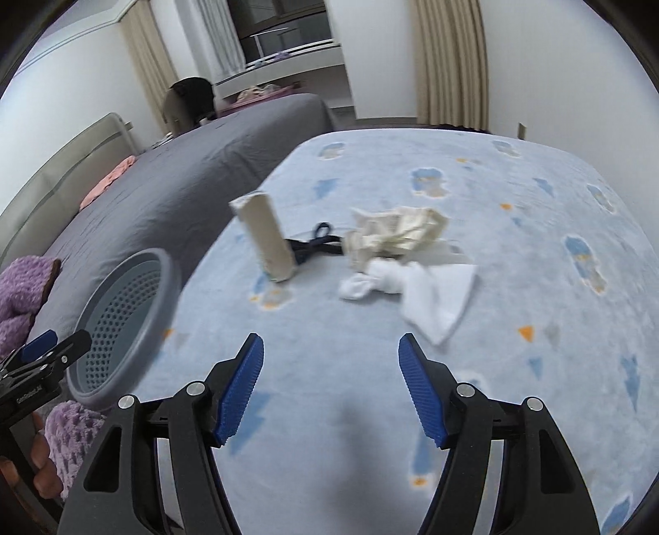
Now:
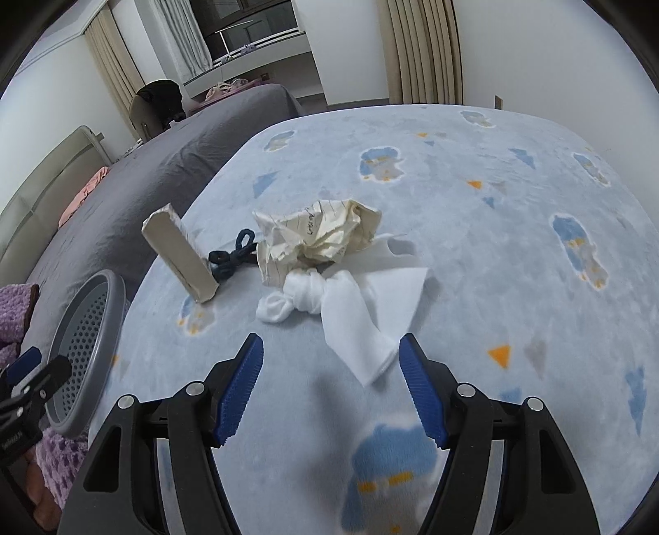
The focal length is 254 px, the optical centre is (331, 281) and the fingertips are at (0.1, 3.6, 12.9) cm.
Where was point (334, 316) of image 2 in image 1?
[412, 294]
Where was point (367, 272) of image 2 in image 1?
[430, 265]
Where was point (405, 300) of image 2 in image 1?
[460, 287]
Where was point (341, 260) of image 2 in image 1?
[410, 254]
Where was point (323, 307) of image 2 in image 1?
[405, 286]
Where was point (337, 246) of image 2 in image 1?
[415, 242]
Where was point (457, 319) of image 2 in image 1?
[495, 305]
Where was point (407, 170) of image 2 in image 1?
[451, 190]
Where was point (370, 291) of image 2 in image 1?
[433, 279]
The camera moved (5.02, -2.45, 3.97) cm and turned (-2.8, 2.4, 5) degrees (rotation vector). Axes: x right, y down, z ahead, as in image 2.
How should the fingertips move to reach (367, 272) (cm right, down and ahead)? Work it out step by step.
In image 1: (430, 265)
Lens distortion: too large to triangulate
Depth by eye: about 15.9 cm
Right of the camera = (x - centre x) * depth / focal length = (367 - 331) * 15.9 / 254 = 2.3 cm
Down from the camera = (y - centre y) * depth / focal length = (272 - 281) * 15.9 / 254 = -0.6 cm
Offset = (right, down, depth) - fingertips = (2.3, -0.6, 15.9) - (0.1, 3.6, 12.9) = (2.2, -4.2, 3.0) cm
If I closed now, would that point be between the fingertips? no
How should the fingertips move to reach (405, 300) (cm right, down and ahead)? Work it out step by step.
In image 1: (460, 287)
Lens distortion: too large to triangulate
Depth by eye: about 14.7 cm
Right of the camera: about 4.5 cm
Down from the camera: about 1.1 cm
Offset = (right, down, depth) - fingertips = (4.5, 1.1, 14.7) - (0.1, 3.6, 12.9) = (4.4, -2.5, 1.8) cm
If I closed now, would that point be between the fingertips? no
